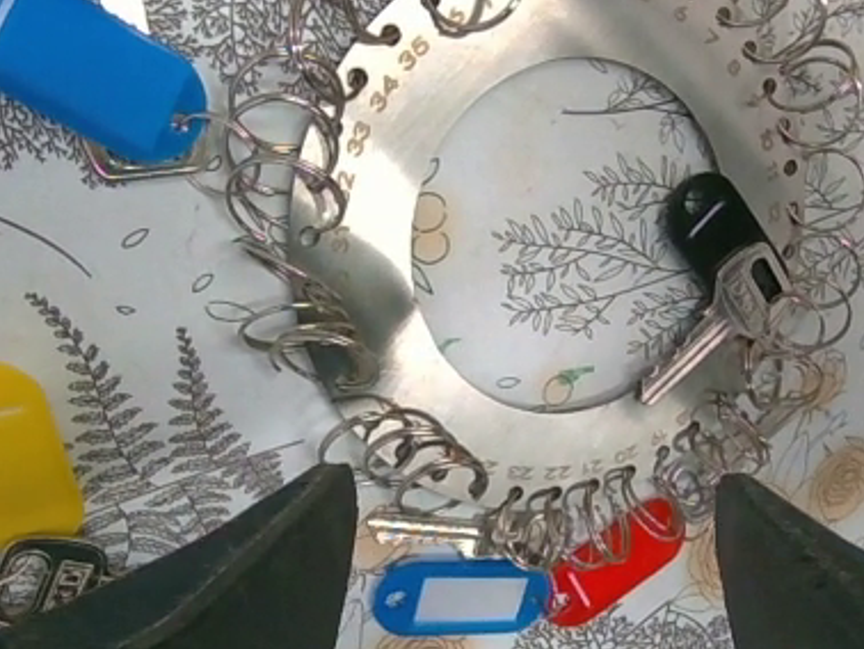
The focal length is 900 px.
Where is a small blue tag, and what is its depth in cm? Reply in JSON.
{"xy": [37, 42], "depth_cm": 15.7}
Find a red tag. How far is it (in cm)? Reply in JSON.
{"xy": [590, 590], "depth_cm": 25.4}
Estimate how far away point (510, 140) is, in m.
0.21
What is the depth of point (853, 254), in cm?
26.4
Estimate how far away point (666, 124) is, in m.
0.22
